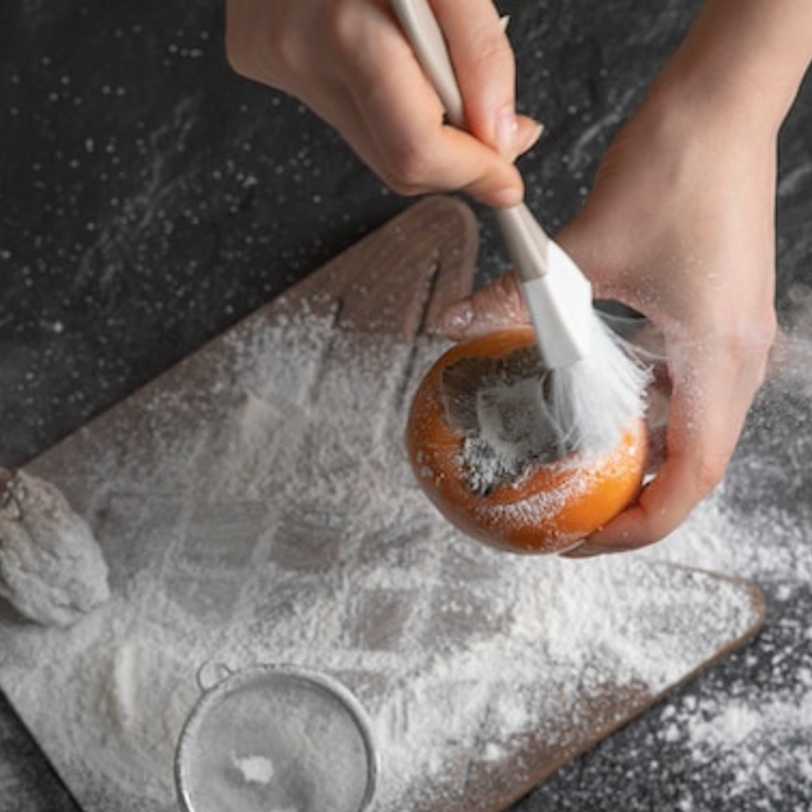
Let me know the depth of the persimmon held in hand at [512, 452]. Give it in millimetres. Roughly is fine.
683 mm
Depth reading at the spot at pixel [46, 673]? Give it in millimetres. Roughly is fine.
810 mm
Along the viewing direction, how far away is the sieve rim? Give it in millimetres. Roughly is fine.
783 mm
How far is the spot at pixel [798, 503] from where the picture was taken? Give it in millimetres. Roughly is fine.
821 mm
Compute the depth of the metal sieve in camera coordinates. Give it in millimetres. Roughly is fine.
780 mm
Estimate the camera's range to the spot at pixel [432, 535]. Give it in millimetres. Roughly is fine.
807 mm
